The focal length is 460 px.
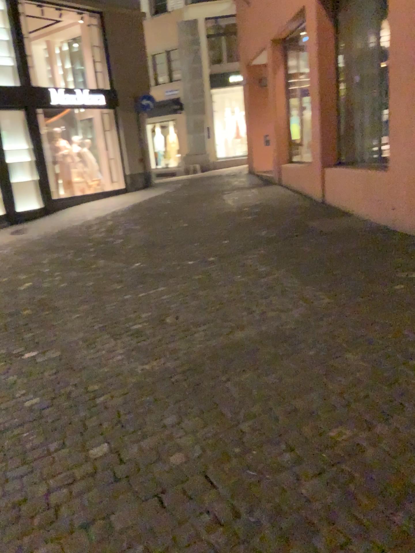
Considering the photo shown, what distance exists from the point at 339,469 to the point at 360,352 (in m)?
1.02

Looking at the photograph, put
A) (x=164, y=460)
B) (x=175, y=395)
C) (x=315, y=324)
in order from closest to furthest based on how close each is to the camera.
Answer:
1. (x=164, y=460)
2. (x=175, y=395)
3. (x=315, y=324)

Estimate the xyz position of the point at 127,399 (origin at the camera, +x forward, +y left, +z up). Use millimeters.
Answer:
(2699, 462, -756)

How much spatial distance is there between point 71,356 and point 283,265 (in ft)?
7.51

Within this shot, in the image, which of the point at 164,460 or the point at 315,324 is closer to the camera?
the point at 164,460

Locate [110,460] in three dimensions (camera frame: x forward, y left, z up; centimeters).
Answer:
(218, 45, -89)

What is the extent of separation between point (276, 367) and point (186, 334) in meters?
0.92

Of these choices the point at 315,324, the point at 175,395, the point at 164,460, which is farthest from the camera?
the point at 315,324

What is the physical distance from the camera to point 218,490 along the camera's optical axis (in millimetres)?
1867

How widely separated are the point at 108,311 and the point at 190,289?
81cm

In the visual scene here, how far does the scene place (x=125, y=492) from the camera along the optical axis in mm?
1947

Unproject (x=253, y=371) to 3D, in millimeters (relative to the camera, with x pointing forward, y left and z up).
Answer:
(2758, -277, -605)

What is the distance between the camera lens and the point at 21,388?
10.2ft

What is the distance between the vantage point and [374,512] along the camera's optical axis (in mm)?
1634

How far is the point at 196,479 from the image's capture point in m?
1.95

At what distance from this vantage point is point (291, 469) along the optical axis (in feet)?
6.26

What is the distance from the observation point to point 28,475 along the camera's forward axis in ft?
7.13

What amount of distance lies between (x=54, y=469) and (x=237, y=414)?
36.2 inches

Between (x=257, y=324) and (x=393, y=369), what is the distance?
3.70ft

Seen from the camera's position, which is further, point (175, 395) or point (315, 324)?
point (315, 324)

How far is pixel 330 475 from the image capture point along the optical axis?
6.03 feet

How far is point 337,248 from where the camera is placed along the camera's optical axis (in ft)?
16.4
